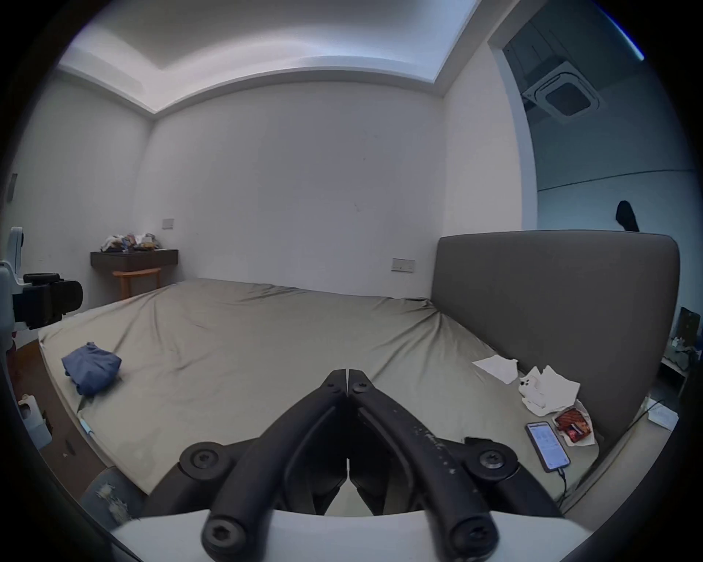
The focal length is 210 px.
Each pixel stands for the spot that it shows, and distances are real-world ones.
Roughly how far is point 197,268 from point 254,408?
167.8 cm

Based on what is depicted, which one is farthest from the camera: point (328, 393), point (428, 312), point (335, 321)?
point (428, 312)

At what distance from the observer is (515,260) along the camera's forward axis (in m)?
0.63

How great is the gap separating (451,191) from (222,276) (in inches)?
76.51

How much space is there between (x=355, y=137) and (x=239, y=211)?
3.559 feet

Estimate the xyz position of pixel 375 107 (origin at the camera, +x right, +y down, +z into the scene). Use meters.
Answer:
(0.195, -1.448, 1.320)

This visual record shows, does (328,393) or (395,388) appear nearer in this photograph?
(328,393)

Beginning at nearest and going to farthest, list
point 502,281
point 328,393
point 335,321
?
point 328,393 < point 502,281 < point 335,321

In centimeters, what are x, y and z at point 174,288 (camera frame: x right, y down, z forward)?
(-124.4, 4.9, 111.5)

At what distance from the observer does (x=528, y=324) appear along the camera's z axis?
0.54 meters

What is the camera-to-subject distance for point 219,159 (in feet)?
4.49

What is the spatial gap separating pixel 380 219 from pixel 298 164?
0.76 metres

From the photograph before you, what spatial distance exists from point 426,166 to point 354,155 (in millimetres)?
570

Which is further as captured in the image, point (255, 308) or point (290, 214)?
point (290, 214)

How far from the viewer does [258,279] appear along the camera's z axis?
5.046 feet

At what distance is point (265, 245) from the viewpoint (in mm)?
1498

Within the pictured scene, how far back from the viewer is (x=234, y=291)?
4.121 feet

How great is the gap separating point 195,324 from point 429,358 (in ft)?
3.05

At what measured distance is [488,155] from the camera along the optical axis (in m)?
0.85

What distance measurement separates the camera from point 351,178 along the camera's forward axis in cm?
142.5

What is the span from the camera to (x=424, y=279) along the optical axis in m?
1.54

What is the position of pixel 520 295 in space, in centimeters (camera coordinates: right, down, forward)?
(61.6, 5.1, 59.8)
